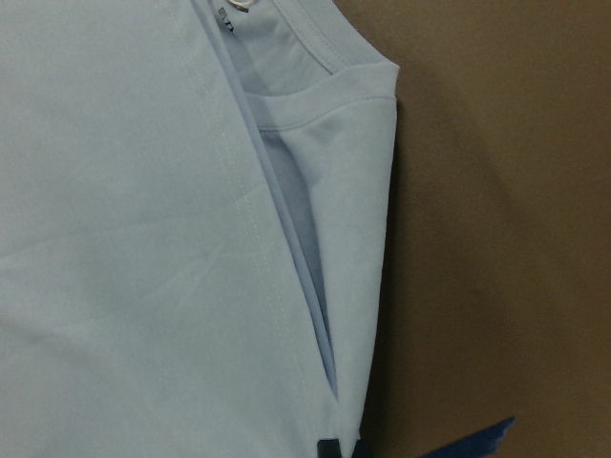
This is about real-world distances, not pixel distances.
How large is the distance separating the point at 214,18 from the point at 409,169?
13.4 centimetres

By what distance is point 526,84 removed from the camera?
20.3 centimetres

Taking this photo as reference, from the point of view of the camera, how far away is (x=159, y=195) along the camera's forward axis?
0.767 feet

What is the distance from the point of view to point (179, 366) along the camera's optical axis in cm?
21.3

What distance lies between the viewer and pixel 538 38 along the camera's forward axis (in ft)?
0.668

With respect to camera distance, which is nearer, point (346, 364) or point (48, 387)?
point (346, 364)

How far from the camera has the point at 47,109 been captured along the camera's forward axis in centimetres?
25.4

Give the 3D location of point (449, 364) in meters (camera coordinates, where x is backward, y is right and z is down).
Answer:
(-0.197, 0.064, 0.061)

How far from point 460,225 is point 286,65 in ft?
0.388

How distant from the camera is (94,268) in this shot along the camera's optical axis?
0.775ft

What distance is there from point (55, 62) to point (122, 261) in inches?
4.98

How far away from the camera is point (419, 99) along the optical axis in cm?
21.2

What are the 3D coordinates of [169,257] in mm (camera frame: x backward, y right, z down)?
(-228, -71, 15)

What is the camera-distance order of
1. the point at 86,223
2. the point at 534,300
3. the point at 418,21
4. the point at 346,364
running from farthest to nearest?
1. the point at 86,223
2. the point at 418,21
3. the point at 534,300
4. the point at 346,364

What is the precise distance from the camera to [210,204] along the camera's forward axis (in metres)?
0.227

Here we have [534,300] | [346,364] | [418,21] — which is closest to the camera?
[346,364]

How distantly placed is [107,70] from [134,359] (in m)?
0.160

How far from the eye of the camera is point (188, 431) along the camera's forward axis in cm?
20.5

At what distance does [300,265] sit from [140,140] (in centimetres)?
11.6

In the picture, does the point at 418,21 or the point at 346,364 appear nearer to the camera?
the point at 346,364

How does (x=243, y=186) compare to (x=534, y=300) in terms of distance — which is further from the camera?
(x=243, y=186)

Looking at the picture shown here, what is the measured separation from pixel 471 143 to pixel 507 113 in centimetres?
2.1

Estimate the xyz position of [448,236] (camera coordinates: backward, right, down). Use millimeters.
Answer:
(-203, 65, 4)
